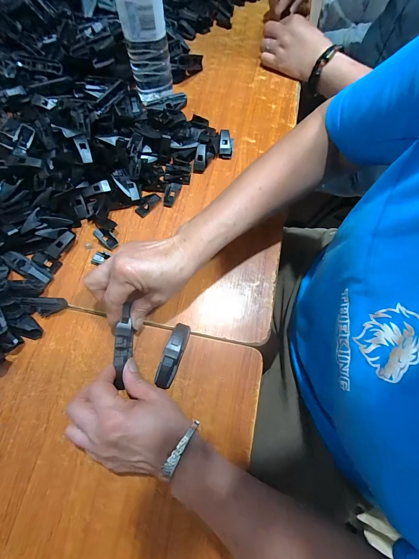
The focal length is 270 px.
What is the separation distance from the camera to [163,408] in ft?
0.88

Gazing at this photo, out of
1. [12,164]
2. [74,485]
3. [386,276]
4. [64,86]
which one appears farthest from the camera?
[64,86]

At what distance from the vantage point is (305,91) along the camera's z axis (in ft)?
1.65

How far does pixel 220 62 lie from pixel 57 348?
58.4 cm

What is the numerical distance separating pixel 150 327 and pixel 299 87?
0.50m

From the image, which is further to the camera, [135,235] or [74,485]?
[135,235]

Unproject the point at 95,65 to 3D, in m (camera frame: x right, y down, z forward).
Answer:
(-0.190, -0.356, 0.442)

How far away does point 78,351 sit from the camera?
13.22 inches

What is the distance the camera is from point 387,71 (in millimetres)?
230

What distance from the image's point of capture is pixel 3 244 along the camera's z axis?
36.0 cm

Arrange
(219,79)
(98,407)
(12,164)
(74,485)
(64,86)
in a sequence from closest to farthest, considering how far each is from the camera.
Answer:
1. (98,407)
2. (74,485)
3. (12,164)
4. (64,86)
5. (219,79)

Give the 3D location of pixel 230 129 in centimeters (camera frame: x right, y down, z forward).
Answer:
(3.6, -25.8, 45.8)

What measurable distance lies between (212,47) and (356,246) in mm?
537

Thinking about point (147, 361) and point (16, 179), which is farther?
point (16, 179)

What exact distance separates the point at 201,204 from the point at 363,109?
0.753ft

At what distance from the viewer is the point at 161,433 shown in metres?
0.25

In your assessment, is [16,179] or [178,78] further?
[178,78]

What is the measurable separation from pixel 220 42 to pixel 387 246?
1.887 ft

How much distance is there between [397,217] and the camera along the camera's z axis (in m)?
0.21

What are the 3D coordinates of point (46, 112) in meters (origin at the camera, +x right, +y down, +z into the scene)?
(-0.251, -0.257, 0.409)

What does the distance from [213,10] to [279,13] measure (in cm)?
13.8

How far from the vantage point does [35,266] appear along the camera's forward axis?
359mm

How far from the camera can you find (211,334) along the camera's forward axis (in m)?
0.34
